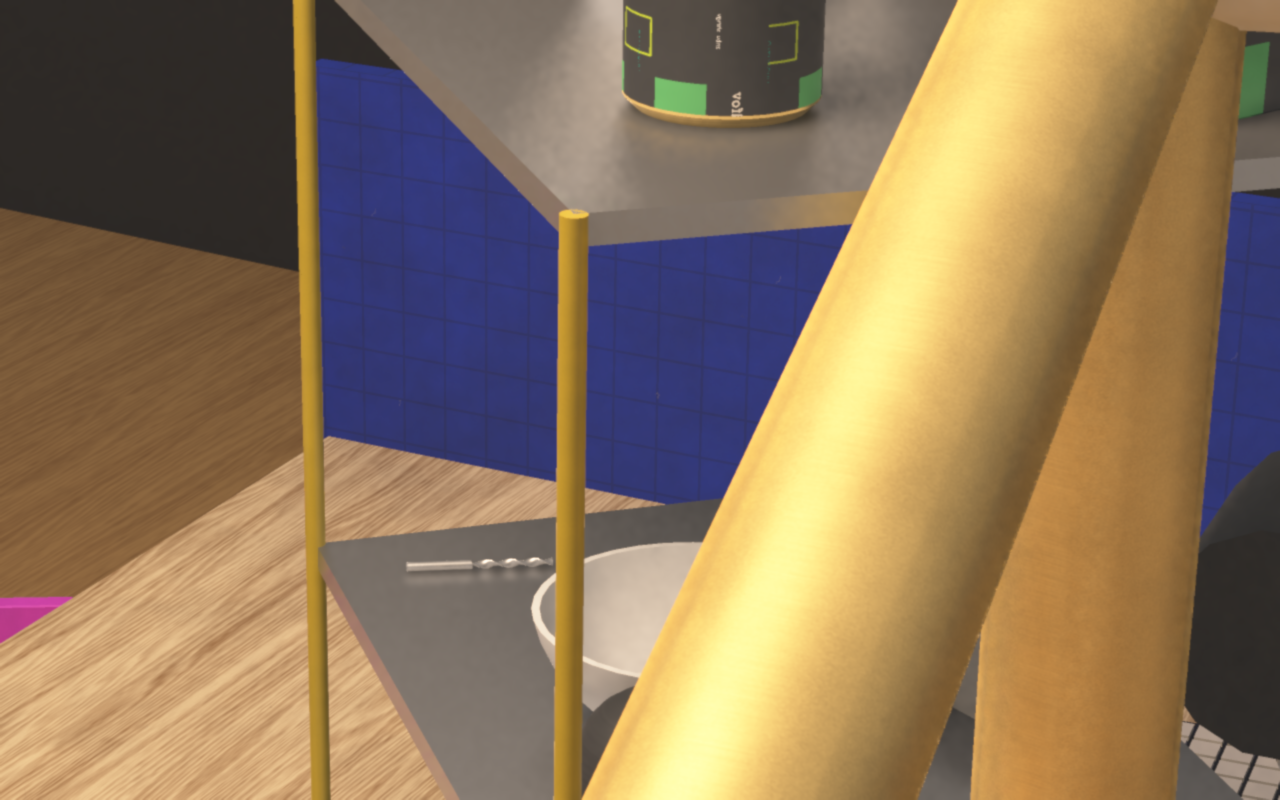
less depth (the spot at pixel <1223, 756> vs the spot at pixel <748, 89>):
The spot at pixel <748, 89>
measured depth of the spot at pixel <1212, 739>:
1.73 metres
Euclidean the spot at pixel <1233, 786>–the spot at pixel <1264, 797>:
0.02 metres
